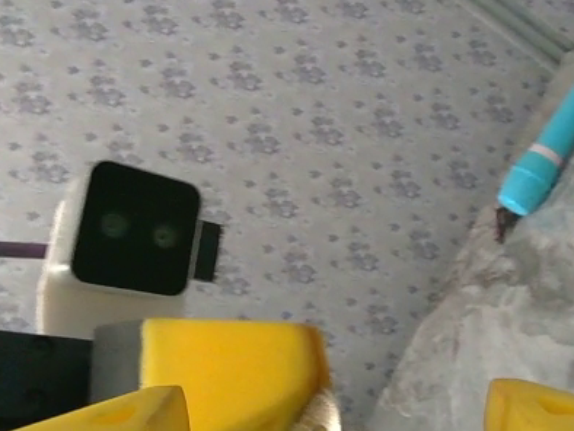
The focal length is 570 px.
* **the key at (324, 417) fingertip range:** 1.0 inches
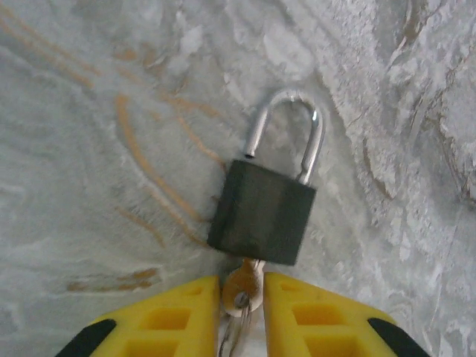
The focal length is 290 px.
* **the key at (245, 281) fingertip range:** 0.1 inches
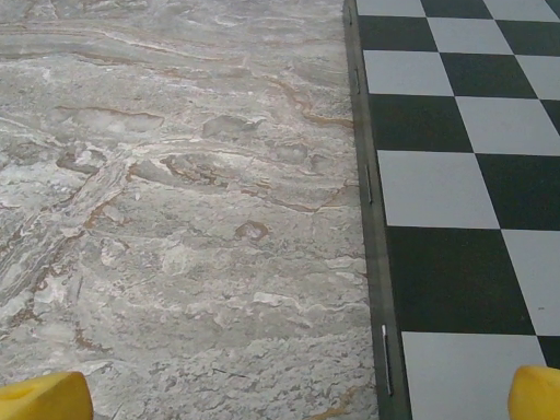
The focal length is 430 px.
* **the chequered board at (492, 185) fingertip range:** 4.5 inches
